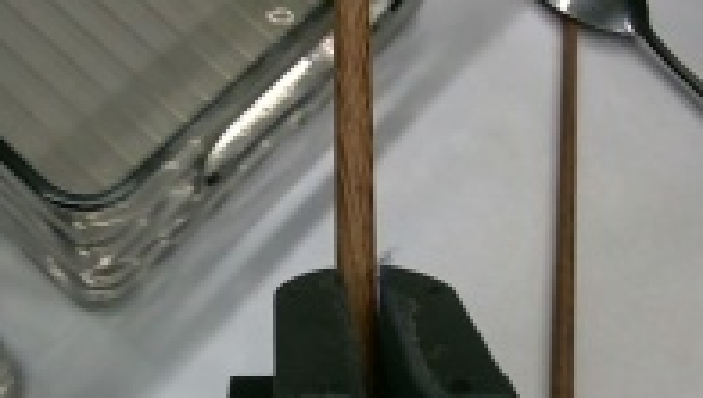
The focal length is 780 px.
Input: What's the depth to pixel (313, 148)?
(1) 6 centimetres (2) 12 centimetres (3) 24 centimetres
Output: 3
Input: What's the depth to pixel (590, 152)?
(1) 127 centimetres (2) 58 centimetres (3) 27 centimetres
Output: 3
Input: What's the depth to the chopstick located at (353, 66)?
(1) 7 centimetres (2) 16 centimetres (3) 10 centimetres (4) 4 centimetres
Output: 3
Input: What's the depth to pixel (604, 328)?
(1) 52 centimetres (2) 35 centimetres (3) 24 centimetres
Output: 3
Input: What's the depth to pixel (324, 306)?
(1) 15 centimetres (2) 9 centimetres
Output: 2
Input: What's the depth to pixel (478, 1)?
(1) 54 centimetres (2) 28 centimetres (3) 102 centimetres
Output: 2
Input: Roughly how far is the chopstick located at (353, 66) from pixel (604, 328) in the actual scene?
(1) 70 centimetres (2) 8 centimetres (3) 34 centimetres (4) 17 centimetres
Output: 4
